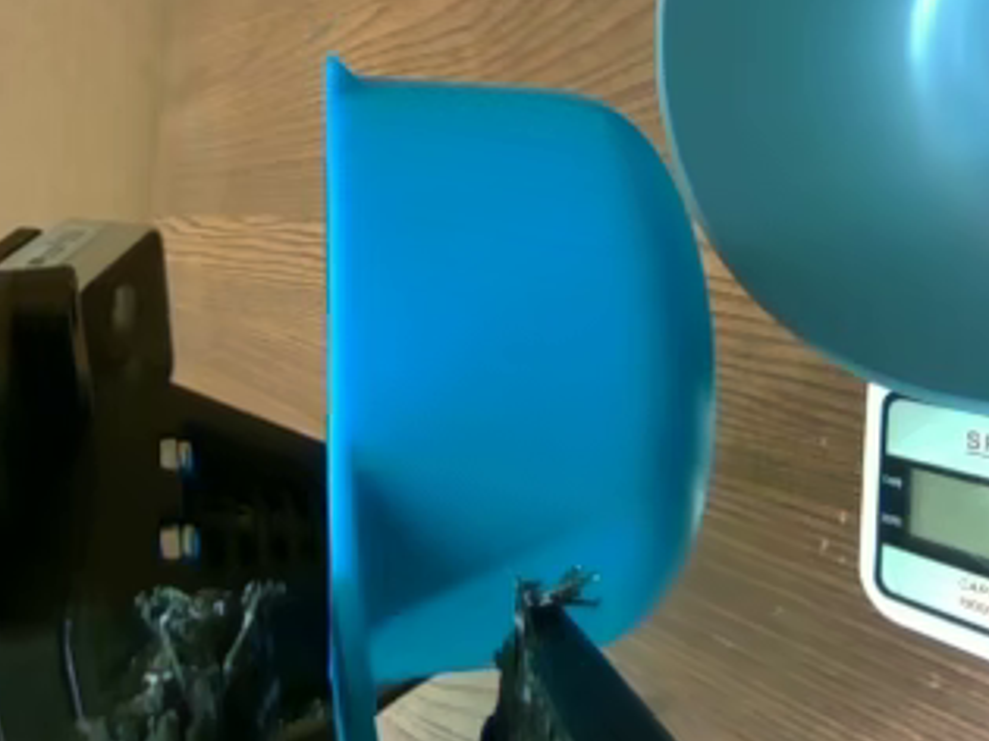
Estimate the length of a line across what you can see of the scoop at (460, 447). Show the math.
True size ≈ 4.2 cm
Opposite edges: (326, 449), (706, 446)
Size in pixels = √((706 − 326)² + (449 − 446)²) = 380 px
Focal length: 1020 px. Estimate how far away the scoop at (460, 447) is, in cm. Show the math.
Depth = focal length × true size / size in pixels = 1020 × 4.2 / 380 = 11.3 cm
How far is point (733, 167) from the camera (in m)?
0.228
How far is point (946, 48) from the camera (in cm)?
23.7
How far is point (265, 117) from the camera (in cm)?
68.5
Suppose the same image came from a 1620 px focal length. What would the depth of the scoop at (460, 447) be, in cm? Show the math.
Depth = focal length × true size / size in pixels = 1620 × 4.2 / 380 = 17.9 cm
